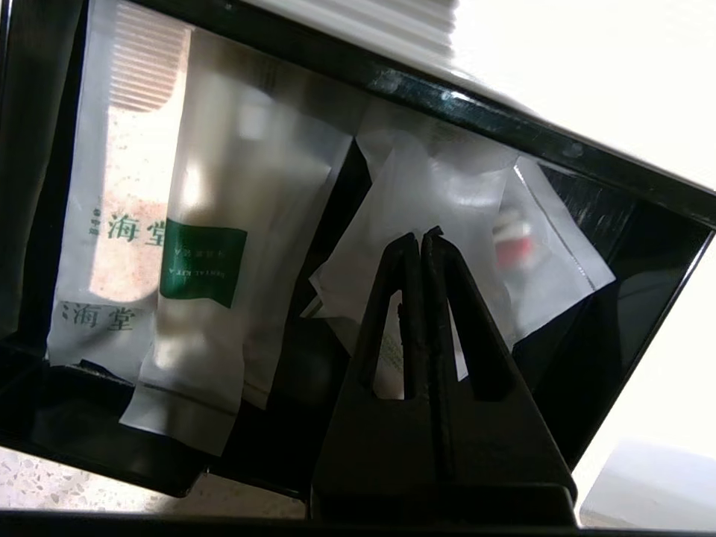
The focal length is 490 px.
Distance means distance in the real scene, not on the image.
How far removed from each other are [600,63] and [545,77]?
0.045ft

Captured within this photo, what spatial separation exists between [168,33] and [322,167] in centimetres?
5.8

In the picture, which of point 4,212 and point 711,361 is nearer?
point 4,212

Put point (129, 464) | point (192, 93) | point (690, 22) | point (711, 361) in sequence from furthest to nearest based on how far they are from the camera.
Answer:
1. point (711, 361)
2. point (129, 464)
3. point (192, 93)
4. point (690, 22)

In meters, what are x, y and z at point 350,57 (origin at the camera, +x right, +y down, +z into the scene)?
(-0.002, -0.049, 0.114)

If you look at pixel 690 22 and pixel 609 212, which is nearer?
pixel 690 22

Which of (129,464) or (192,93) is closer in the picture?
(192,93)

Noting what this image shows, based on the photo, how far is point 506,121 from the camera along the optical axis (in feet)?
0.385

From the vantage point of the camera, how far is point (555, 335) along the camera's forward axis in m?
0.186

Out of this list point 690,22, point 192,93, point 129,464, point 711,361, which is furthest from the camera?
point 711,361

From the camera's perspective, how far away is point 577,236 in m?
0.166

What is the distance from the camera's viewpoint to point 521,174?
15.9cm

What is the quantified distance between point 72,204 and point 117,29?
0.181 feet

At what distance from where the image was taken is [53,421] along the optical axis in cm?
17.8

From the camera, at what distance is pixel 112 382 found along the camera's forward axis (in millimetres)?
197

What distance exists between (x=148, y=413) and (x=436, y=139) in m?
0.144

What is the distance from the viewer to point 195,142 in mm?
151

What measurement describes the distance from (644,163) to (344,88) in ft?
0.290

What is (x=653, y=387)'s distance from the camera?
0.208 meters

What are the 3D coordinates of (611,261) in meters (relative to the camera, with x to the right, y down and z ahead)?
(0.094, -0.003, 0.175)

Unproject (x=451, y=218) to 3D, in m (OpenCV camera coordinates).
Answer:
(0.030, -0.016, 0.152)

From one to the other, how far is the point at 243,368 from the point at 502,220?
0.107 meters

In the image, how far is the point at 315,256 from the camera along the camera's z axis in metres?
0.175
